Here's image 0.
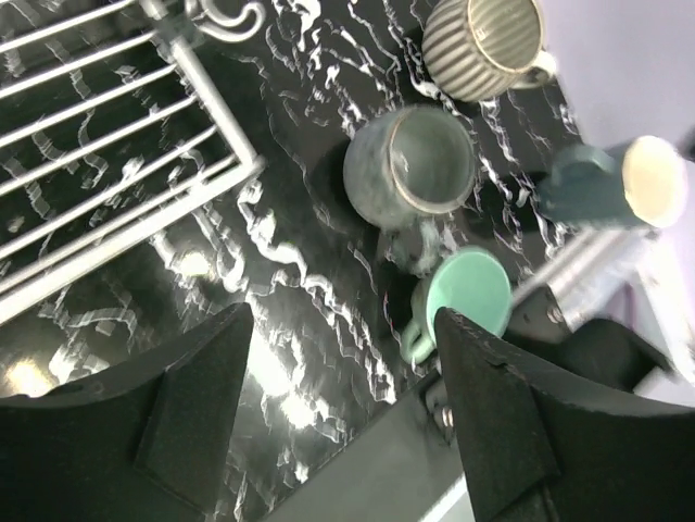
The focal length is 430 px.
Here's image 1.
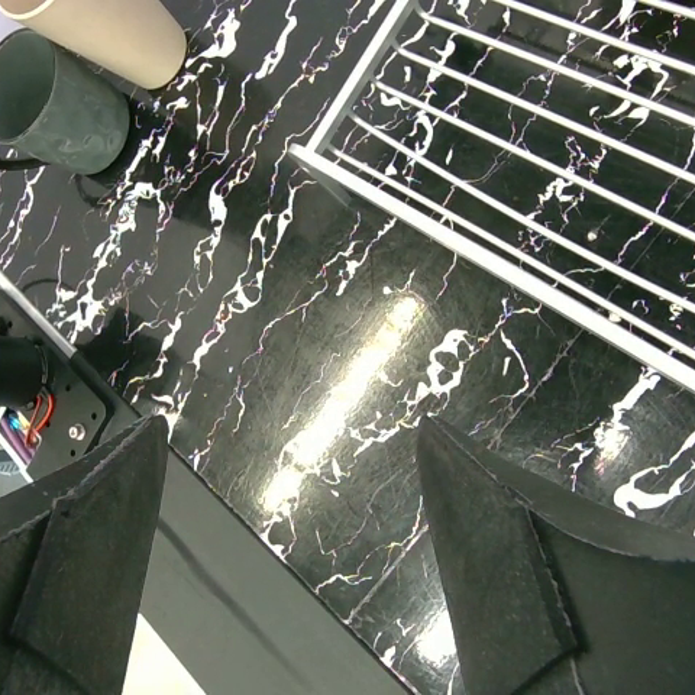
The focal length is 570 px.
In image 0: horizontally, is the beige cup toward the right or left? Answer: right
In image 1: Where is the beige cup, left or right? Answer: left
